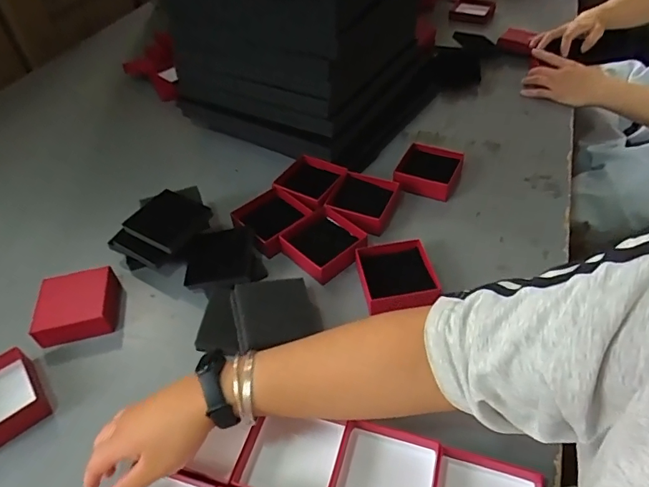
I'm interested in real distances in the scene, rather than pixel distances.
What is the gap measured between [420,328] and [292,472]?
0.200 metres

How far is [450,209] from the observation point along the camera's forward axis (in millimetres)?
692

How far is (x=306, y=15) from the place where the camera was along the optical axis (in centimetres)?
62.1

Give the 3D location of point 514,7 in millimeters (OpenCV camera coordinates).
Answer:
(555, -688, 1331)

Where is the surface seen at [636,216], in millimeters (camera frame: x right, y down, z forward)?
(634, -54, 925)

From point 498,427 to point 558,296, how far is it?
126 mm

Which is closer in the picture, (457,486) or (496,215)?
(457,486)

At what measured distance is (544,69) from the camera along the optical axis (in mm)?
906

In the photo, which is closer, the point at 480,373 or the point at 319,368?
the point at 480,373

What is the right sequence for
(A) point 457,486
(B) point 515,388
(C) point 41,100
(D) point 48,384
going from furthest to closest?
(C) point 41,100 > (D) point 48,384 > (A) point 457,486 > (B) point 515,388

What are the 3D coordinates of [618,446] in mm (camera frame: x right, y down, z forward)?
(160, 111, 249)

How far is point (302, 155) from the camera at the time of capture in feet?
2.463

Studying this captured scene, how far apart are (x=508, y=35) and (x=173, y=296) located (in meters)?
0.903

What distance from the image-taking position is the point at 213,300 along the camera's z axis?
0.565 metres

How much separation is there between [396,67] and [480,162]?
0.295m

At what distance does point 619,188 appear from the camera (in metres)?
0.941

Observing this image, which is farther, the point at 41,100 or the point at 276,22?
the point at 41,100

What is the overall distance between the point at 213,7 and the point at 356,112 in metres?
0.362

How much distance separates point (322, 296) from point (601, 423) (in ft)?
1.196

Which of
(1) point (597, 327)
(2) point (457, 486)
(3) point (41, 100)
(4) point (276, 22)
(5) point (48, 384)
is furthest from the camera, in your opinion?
(3) point (41, 100)

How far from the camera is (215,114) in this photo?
83.4cm

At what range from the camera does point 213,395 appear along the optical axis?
1.193ft

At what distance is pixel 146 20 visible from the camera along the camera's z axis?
1071mm
